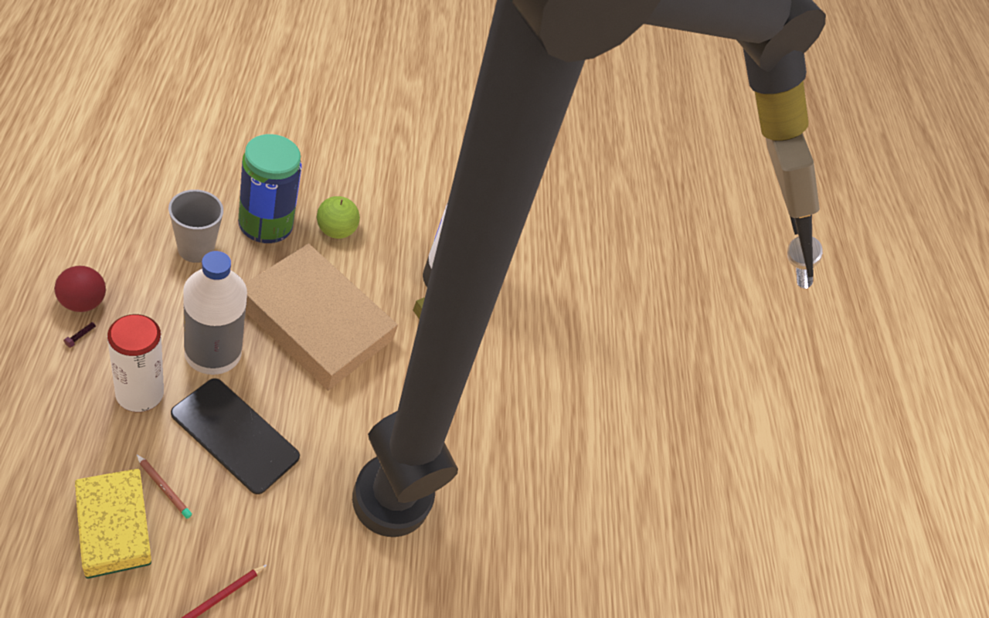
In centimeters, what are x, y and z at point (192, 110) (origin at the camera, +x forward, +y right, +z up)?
(128.9, -45.8, 30.0)

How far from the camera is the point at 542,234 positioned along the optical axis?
1.35 metres

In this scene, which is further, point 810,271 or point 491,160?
point 810,271

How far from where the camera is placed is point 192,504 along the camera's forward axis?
0.95 meters

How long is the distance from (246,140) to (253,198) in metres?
0.21

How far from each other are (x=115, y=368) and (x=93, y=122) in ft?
1.56

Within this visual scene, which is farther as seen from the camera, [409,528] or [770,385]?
[770,385]

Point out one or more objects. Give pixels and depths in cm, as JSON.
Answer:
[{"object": "can", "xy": [136, 361], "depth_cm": 90.7}, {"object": "box", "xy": [317, 315], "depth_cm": 109.6}]

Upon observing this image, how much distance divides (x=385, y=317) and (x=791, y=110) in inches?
21.96

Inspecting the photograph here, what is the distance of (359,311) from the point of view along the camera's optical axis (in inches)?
44.01

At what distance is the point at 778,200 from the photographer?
156.5 cm

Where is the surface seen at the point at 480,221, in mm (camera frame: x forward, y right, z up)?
(552, -9, 57)

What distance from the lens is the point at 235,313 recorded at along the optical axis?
0.97 m

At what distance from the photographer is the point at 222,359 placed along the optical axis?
3.378 ft

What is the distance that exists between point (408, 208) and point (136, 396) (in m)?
0.50

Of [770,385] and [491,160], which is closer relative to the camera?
[491,160]

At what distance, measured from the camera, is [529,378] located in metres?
1.18

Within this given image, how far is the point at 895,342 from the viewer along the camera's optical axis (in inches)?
56.43
